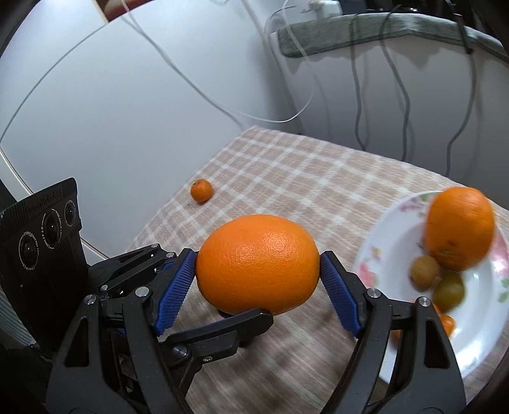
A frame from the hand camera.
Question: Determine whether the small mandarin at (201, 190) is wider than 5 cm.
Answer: no

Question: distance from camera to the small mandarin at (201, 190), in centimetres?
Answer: 31 cm

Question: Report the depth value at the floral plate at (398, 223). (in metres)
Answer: 0.14 m

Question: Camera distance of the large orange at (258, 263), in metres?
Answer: 0.09 m

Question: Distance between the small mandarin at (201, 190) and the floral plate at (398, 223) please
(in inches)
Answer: 11 in

